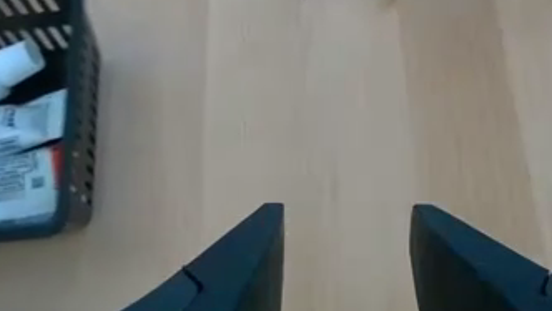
Input: How much distance separates the camera from point (494, 55)? (Unit: inches) No need to be exact. Number only.
Output: 10
Input: What distance separates point (261, 125) from the camera? (Unit: inches) No need to be exact. Number only.
Output: 10
Input: Camera-to-point (27, 102) range? (Unit: inches) No need to be exact. Number only.
Output: 10
Input: Tell me how far into the scene point (213, 148) sits, measured from the camera. (Unit: inches) No need to be exact. Number only.
Output: 10
Input: What depth does the camera see point (296, 95) at? (Unit: inches) No need to be exact. Number only.
Output: 10
